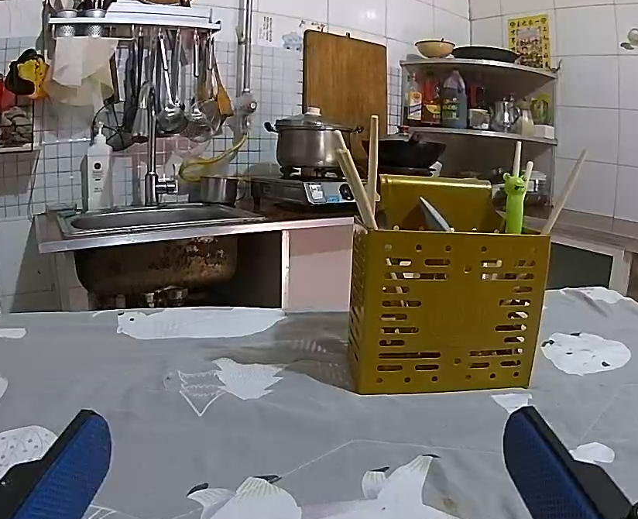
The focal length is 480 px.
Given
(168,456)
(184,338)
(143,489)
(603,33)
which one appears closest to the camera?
(143,489)

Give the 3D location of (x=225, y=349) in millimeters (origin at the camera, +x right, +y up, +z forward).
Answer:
(-85, -82, 427)

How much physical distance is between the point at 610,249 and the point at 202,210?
1.29 m

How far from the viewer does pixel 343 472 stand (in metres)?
0.26

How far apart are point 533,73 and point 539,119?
22.3 centimetres

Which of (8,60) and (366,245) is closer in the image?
(366,245)

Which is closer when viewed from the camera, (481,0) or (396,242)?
(396,242)

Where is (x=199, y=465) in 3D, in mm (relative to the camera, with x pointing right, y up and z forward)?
(-71, -123, 261)

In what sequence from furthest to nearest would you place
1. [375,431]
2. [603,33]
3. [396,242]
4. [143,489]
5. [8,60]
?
[603,33], [8,60], [396,242], [375,431], [143,489]

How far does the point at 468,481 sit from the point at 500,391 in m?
0.13

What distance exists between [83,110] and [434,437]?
4.955 ft

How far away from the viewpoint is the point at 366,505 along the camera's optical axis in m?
0.23

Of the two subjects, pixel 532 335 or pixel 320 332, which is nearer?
pixel 532 335

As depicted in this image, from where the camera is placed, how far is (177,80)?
4.862ft

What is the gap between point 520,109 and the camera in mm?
1986

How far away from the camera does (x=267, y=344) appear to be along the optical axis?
1.450 feet

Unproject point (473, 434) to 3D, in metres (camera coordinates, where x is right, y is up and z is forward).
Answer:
(0.107, -0.118, 0.300)

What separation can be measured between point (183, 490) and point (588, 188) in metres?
2.18

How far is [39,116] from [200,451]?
144.7 cm

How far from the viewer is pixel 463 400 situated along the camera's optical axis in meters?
0.35

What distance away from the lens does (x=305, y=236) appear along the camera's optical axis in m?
1.31

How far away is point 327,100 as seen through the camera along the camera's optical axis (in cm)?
188.6

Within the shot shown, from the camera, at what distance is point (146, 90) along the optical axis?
1357 mm
